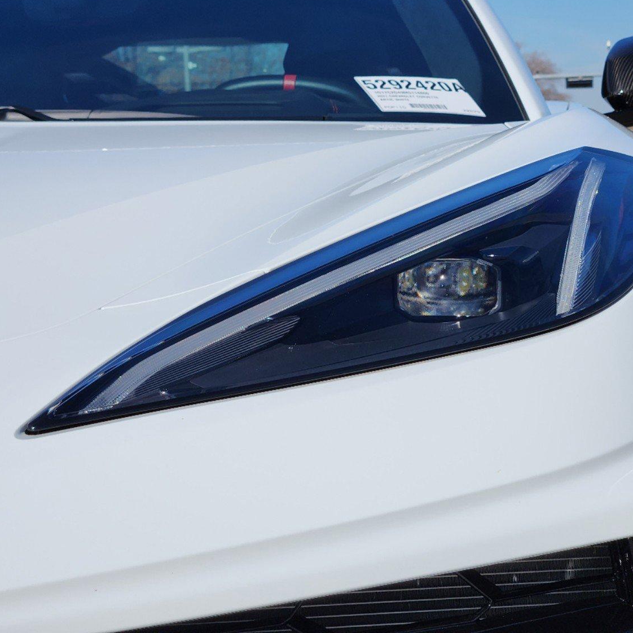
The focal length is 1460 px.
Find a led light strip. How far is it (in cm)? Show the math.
Pixel: (321, 288)
Endpoints: (80, 410), (603, 168)
Size in the image = √((603 - 80)² + (410 - 168)²) = 576 px
Real size ≈ 55.8 cm
Depth = focal length · real size / size in the image = 1460 · 55.8 / 576 = 141.4 cm
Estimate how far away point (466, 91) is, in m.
1.936
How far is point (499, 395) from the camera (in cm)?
136.5
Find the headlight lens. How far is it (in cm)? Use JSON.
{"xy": [404, 288], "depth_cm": 143.4}
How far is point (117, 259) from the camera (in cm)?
142.8
